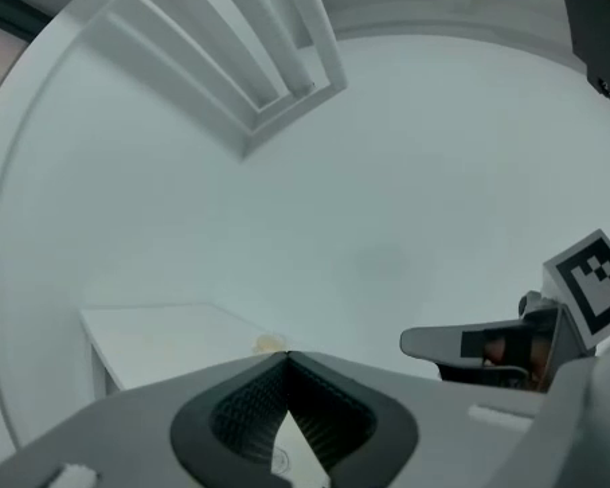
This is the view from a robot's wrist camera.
> Tell me whether the soap seen at (268, 343) is closer to the camera than the spot at (290, 190). Return JSON.
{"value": true}
> Which is further into the scene, the spot at (311, 326) or the spot at (296, 187)? Return JSON.
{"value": "spot at (296, 187)"}
> Report the point-to-point distance between the soap seen at (268, 343) and the spot at (305, 304). I need it in inches. Return JSON.
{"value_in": 9.9}
> Say how far the spot at (350, 347) is from the spot at (296, 187). I need it in inches. Return JSON.
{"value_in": 27.7}
> I'd like the distance from the camera to the spot at (305, 304). I need it in inches. Return JSON.
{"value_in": 30.4}
> the camera and the spot at (390, 315) more than 36 inches apart? Return JSON.
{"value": false}
